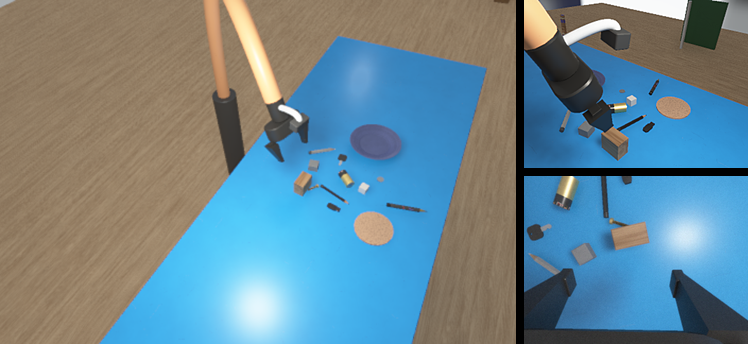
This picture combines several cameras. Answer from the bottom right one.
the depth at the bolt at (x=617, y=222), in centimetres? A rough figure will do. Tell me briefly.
The bolt at (x=617, y=222) appears at a camera distance of 23cm.
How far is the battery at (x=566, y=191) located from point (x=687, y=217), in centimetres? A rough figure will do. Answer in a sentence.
The battery at (x=566, y=191) and point (x=687, y=217) sit about 20cm from each other.
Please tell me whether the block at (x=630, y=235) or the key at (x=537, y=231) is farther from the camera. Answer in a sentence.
Given the block at (x=630, y=235) and the key at (x=537, y=231), the farther one from the lens is the key.
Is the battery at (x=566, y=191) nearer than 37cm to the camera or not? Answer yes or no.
yes
